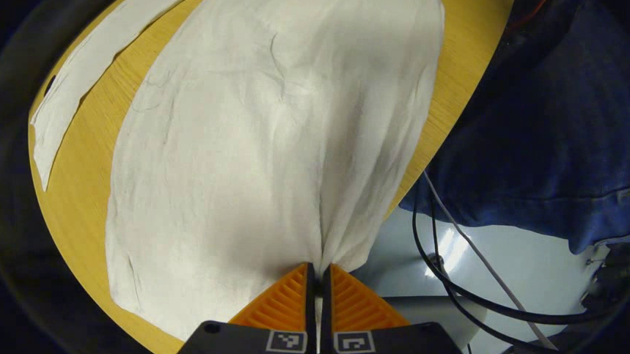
[request] What's the z-distance of pixel (x=240, y=274) from the camera?
(1) 132 mm (2) 203 mm (3) 313 mm
[reply] 1
[request] Give me the range from the camera to pixel (x=240, y=113).
(1) 84 mm (2) 55 mm (3) 191 mm (4) 126 mm
[reply] 4
[request] Please report the distance between the lens and pixel (x=216, y=78).
(1) 91 mm (2) 130 mm
[reply] 2
[request] i need the depth for pixel (x=218, y=155)
(1) 128 mm (2) 82 mm
[reply] 1
[request] Pixel (x=257, y=103) is how far from the camera?
(1) 43 mm (2) 25 mm (3) 74 mm (4) 126 mm
[reply] 4
